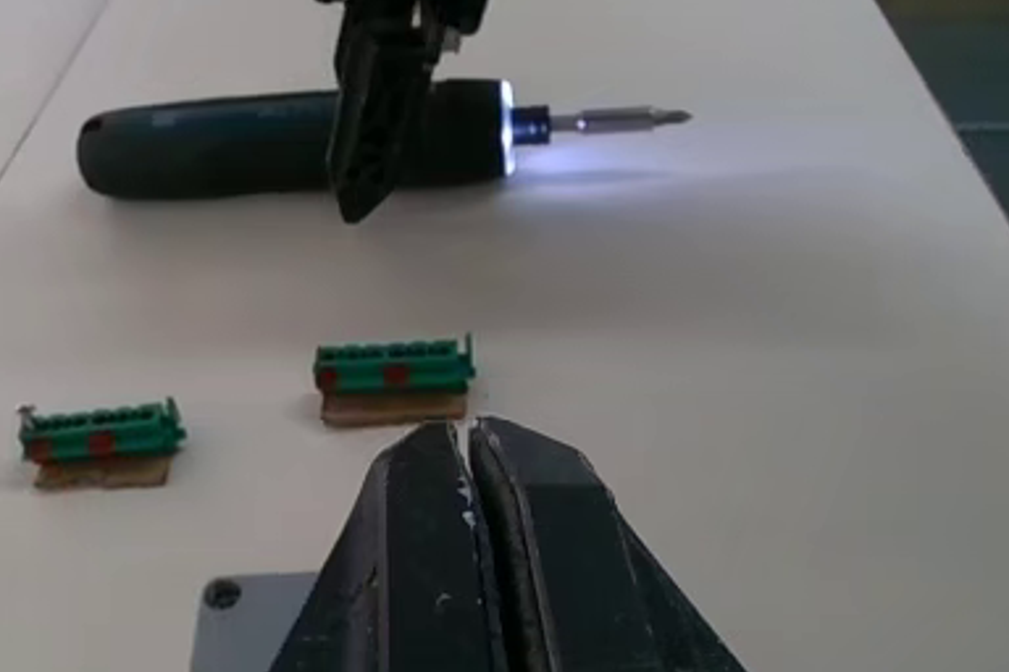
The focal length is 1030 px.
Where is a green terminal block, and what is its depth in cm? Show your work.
Location: (434, 366)
Endpoints: (314, 375), (473, 363)
Span in pixels = √((473 − 314)² + (375 − 363)²) = 159 px
Physical span ≈ 4.5 cm
Distance from the camera = focal length × physical span ÷ span in pixels = 1030 × 4.5 ÷ 159 = 29.2 cm
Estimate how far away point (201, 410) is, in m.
0.306
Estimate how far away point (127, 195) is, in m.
0.386
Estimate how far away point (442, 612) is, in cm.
6.6
